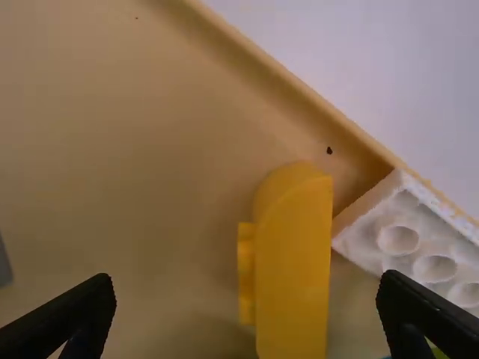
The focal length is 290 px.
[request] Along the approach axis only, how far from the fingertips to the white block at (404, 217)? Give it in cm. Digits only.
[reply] 0.7
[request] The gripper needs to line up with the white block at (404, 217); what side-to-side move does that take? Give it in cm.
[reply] 4.9 to the right
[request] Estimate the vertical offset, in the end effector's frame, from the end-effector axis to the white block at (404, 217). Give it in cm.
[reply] 2.3 up
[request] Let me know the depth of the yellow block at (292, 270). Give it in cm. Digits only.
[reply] 7.7
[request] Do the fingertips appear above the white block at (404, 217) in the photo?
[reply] no
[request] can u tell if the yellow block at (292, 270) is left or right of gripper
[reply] right
